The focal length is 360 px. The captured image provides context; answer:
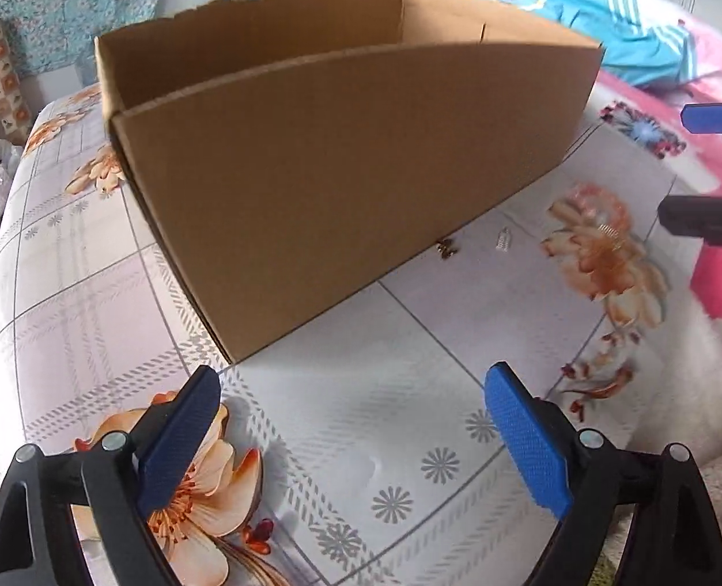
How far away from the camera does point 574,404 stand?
140 millimetres

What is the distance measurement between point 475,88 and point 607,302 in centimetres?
14.7

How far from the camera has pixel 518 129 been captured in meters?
0.159

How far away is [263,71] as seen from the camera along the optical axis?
0.064 m

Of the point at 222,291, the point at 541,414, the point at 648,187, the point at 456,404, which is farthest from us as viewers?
the point at 648,187

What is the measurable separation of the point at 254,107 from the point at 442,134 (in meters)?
0.078

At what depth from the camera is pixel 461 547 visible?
0.344 feet

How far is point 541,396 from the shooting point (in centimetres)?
14.3

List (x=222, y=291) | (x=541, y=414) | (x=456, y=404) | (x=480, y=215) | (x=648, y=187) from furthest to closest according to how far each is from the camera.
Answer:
(x=648, y=187) → (x=480, y=215) → (x=456, y=404) → (x=222, y=291) → (x=541, y=414)

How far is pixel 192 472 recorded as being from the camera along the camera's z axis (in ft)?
0.379

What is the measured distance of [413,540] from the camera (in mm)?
107

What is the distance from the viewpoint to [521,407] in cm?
8.9

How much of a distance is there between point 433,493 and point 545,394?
0.069 meters

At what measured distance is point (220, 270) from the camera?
102 mm

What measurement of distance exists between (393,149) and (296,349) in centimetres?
9.2

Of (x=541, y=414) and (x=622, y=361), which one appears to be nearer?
(x=541, y=414)

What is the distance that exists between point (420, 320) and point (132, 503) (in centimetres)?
13.9

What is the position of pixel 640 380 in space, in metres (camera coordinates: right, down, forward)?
(0.153, 0.051, 0.145)

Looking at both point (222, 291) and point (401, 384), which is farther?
point (401, 384)

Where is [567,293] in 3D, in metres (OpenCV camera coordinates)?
(0.118, 0.002, 0.177)

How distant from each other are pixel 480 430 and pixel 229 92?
0.146m

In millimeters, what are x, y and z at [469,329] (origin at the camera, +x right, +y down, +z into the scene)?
(52, 18, 163)

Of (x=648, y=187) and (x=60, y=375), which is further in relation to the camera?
(x=648, y=187)
